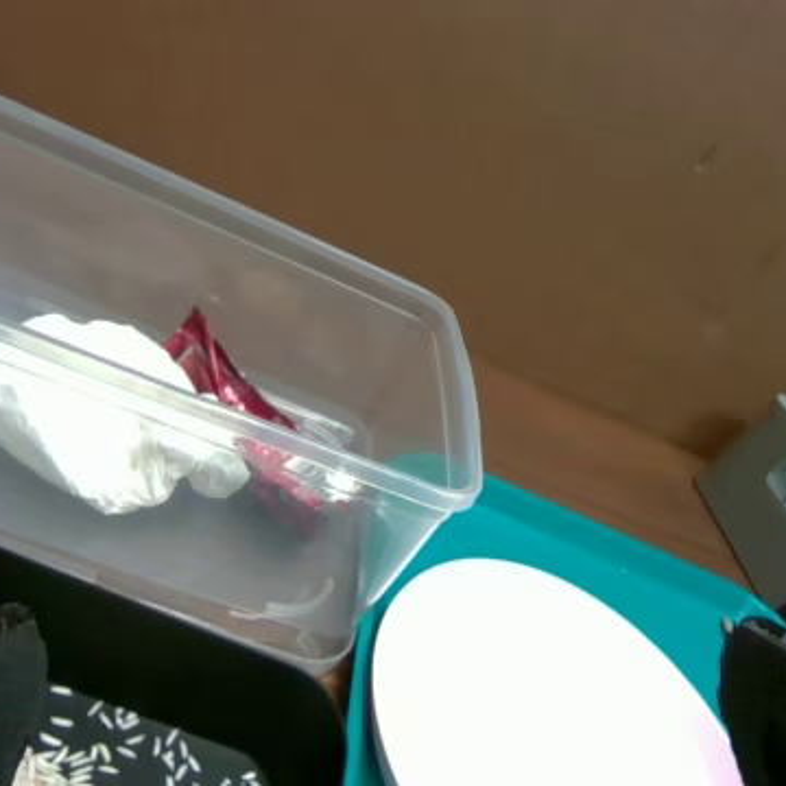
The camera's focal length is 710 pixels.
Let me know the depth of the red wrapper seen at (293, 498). Approximately 25.0 cm
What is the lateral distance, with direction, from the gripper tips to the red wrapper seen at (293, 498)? Left 3.2 cm
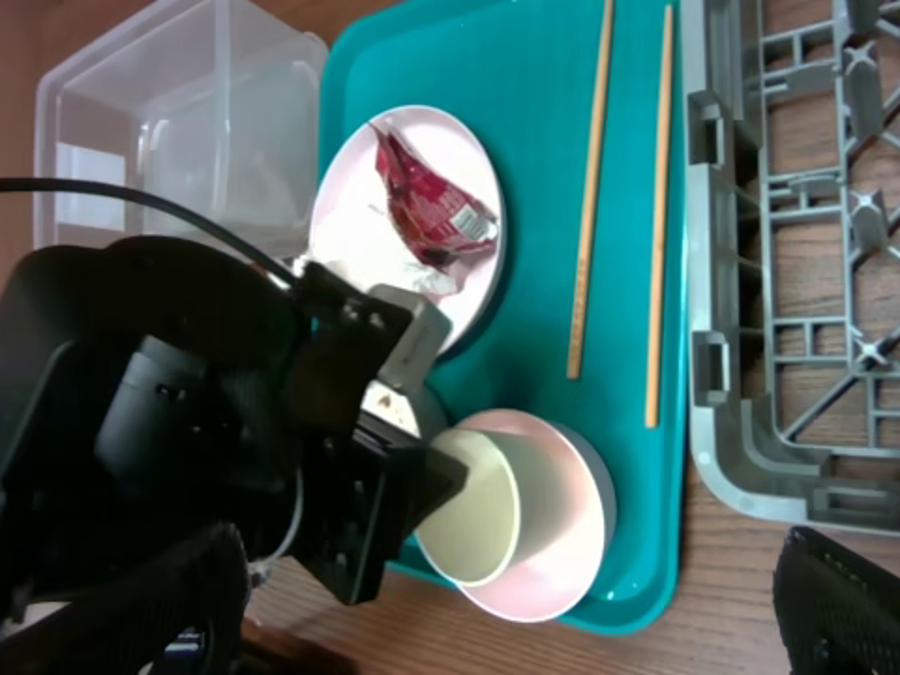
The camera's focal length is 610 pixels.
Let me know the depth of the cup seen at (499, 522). Approximately 29.6 cm
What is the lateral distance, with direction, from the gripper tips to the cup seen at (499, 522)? Left 0.5 cm
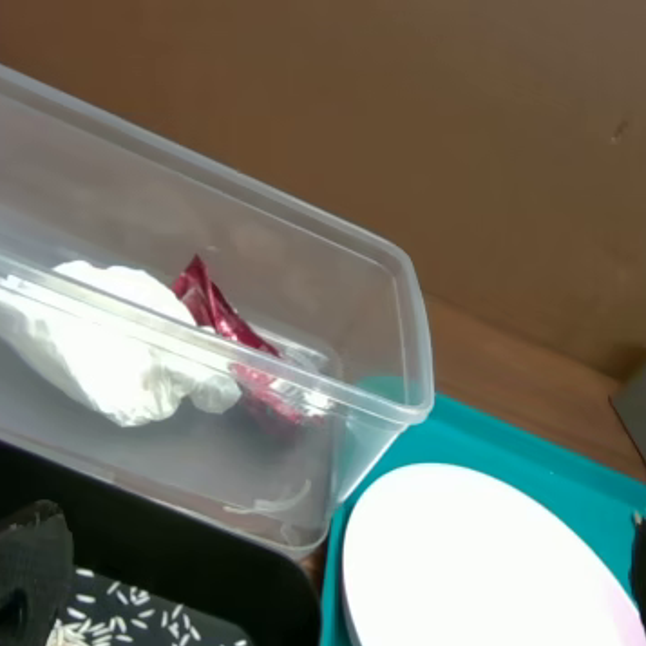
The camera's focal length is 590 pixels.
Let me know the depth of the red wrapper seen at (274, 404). Approximately 24.5 cm
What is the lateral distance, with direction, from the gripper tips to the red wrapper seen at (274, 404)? Left 3.3 cm
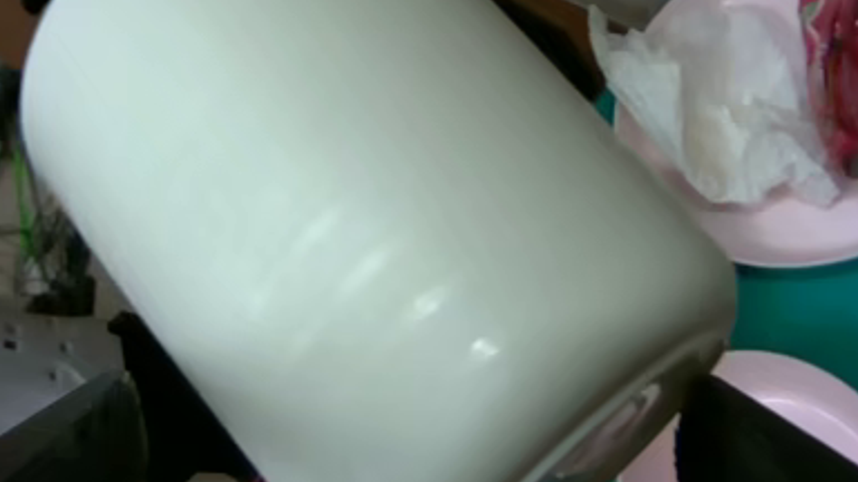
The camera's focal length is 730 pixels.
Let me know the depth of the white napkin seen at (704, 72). Approximately 41.4 cm
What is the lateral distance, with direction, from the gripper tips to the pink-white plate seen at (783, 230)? Right 18.8 cm
